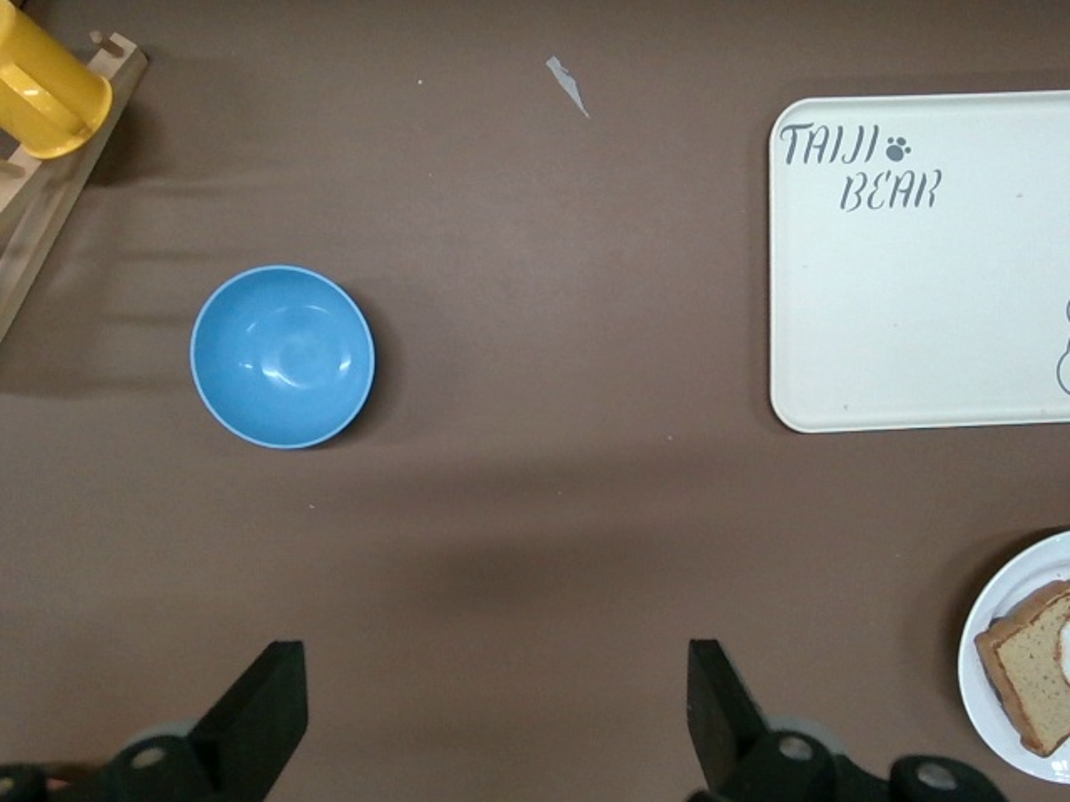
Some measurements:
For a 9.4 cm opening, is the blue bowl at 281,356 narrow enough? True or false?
false
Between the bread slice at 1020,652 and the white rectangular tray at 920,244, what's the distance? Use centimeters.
34.3 cm
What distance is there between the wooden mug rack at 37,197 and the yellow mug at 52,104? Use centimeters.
11.1 cm
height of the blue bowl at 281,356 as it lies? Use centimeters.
4.5 cm
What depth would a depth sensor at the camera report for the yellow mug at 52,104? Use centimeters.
40.8 cm
